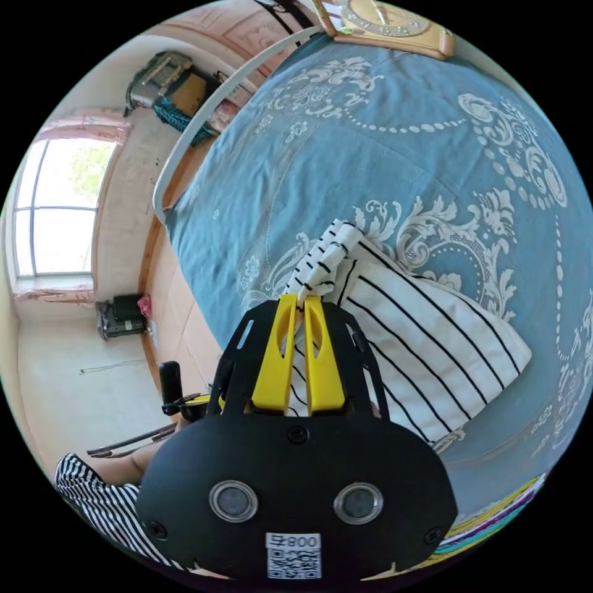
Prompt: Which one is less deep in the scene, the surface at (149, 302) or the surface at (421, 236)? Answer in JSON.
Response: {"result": "surface at (421, 236)"}

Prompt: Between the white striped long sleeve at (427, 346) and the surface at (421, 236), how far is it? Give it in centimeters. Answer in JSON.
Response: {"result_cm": 14.5}

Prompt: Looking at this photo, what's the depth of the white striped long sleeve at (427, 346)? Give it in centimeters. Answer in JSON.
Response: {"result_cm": 18.8}

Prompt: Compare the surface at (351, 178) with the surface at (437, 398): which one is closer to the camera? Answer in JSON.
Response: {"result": "surface at (437, 398)"}

